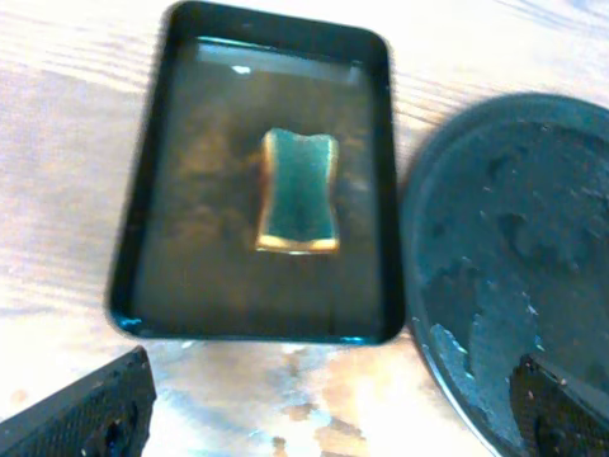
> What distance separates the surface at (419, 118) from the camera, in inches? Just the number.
15.0
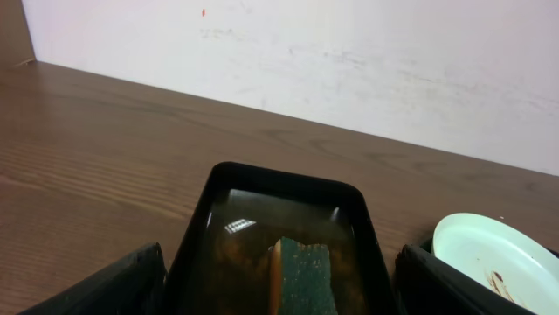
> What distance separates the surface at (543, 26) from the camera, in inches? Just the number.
19.1
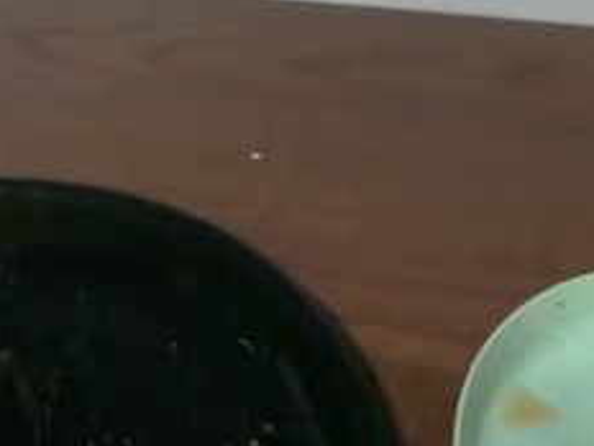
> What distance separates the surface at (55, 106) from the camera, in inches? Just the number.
20.1
